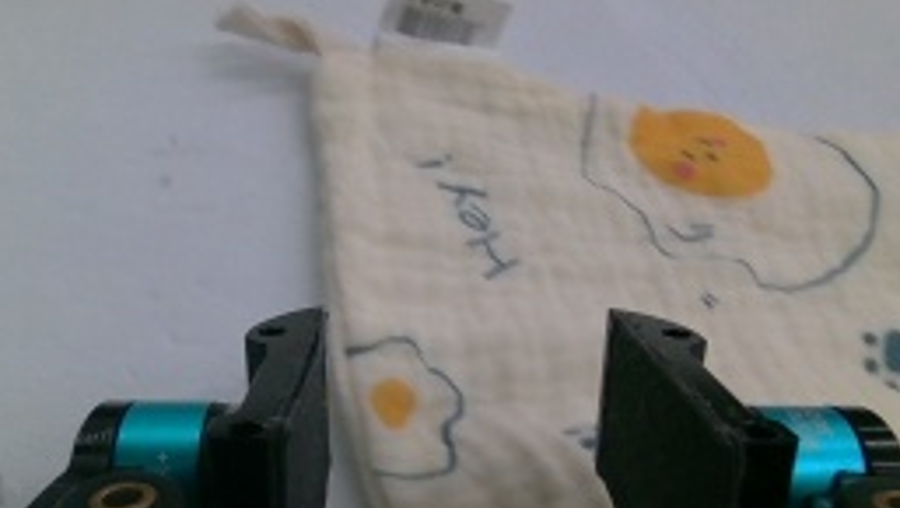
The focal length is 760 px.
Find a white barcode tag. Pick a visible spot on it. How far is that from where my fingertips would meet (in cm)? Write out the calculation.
Where the fingertips would meet: pixel (457, 386), depth ≈ 11.4 cm
White barcode tag: pixel (435, 12), depth ≈ 21.2 cm
Ahead = object depth − fingertip depth = 21.2 − 11.4 = 9.8 cm
Right of the fingertips ≈ 0.2 cm
Down from the fingertips ≈ -9.8 cm
Straight-line distance = √(ahead² + right² + down²) = √(9.8² + 0.2² + (-9.8)²) = 13.9 cm
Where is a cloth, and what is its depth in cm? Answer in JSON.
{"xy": [894, 275], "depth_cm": 18.4}
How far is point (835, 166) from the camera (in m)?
0.20
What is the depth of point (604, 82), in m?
0.21
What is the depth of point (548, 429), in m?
0.14
